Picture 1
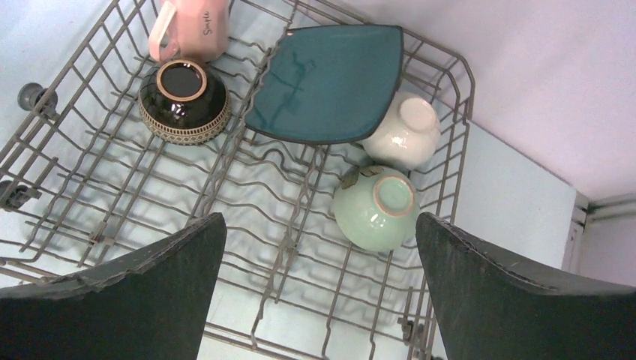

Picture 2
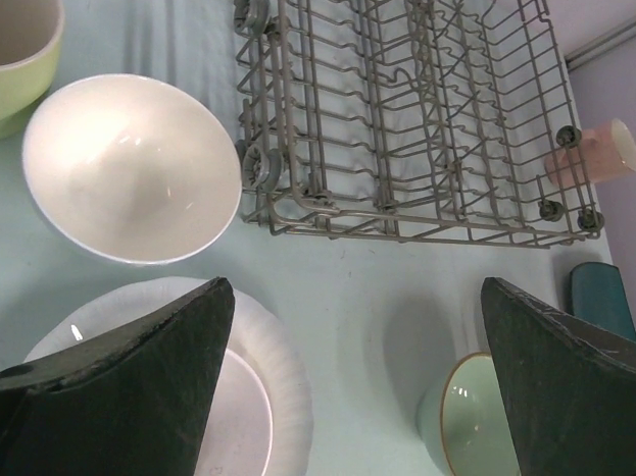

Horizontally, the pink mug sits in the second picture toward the right.
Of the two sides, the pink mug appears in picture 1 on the left.
